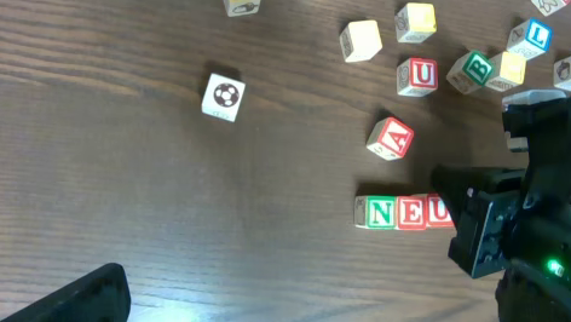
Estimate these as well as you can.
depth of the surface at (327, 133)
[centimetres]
about 38.5 cm

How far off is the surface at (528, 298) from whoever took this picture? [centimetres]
about 7.8 cm

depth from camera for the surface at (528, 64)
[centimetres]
about 44.1 cm

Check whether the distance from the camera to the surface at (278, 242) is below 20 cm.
no

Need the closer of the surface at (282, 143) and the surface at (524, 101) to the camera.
the surface at (524, 101)

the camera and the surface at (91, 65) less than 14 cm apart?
no

